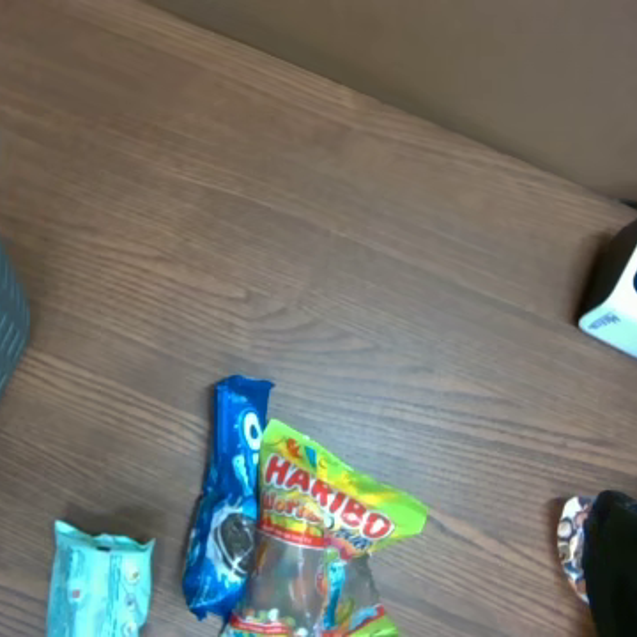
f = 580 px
Check: the blue packet at x=222, y=540 lies to the left of the end effector? True or false?
Answer:
true
From the tips of the fingers, how far forward along the approach axis is the blue packet at x=222, y=540?
Answer:
25.1 centimetres
